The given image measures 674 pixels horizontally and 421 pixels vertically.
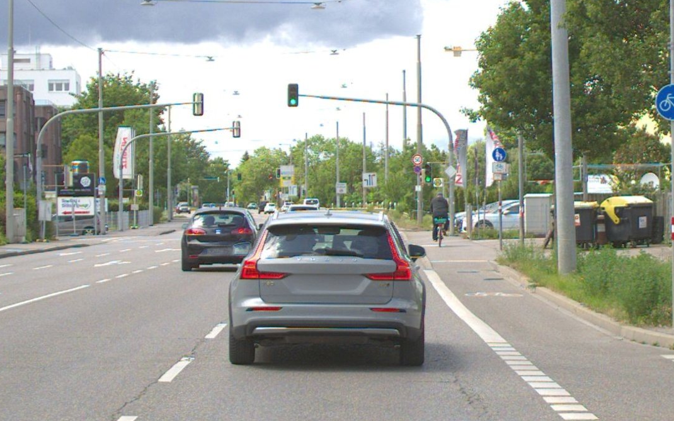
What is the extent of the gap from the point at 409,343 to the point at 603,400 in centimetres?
338

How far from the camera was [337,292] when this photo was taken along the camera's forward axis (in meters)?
19.1

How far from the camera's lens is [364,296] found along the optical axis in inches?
755

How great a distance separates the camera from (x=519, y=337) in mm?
24856

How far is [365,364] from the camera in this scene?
2014cm

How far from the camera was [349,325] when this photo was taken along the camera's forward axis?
62.4 feet

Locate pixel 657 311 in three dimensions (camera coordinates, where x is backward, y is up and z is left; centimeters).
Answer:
(-2606, -121, -388)

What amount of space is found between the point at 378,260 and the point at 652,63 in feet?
34.5

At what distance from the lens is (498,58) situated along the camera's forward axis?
49969 millimetres

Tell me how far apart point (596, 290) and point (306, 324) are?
1402cm

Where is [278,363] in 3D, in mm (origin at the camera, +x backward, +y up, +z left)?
(-19938, -1408, 537)

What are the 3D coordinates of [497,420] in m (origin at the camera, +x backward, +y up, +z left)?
(-15.11, -1.46, -1.12)

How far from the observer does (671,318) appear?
2615 cm

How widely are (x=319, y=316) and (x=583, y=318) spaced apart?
32.9ft

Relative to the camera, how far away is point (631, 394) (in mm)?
17224

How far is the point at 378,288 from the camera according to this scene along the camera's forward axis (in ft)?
62.6

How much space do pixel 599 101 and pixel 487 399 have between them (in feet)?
105

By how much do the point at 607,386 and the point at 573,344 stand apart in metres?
5.71
